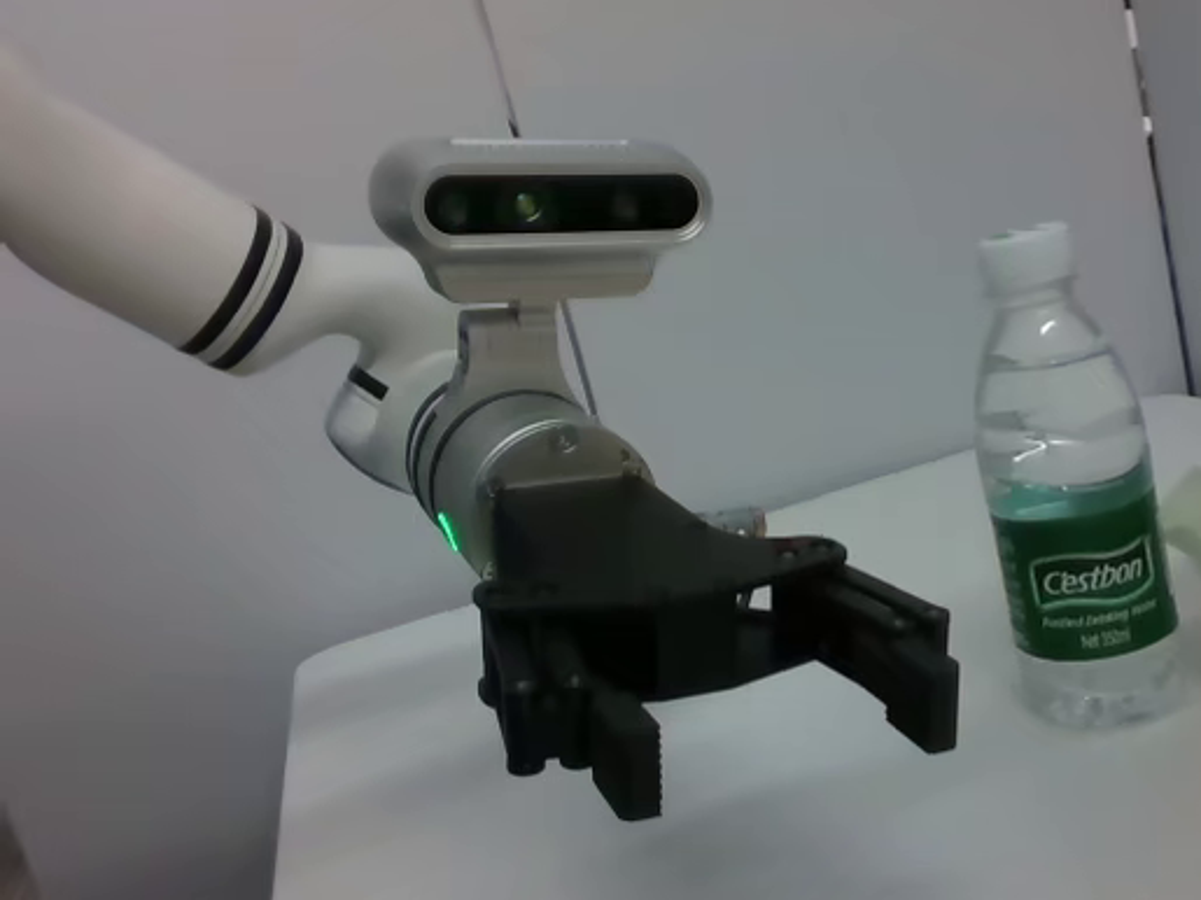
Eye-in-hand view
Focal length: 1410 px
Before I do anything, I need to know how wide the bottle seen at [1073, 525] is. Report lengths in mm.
58 millimeters wide.
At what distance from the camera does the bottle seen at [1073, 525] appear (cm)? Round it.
The bottle seen at [1073, 525] sits about 49 centimeters away.
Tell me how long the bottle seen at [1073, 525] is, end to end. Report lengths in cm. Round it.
It's about 18 centimeters long.
